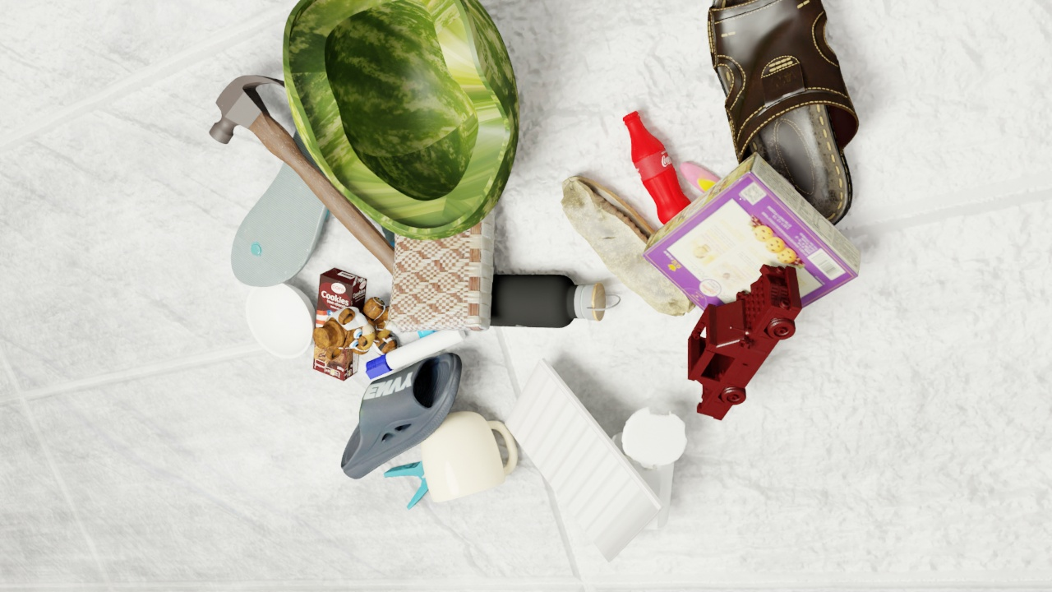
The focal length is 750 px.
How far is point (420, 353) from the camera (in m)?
0.938
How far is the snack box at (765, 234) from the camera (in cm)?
72.9
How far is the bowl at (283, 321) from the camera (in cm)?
102.5
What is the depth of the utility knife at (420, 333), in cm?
94.5
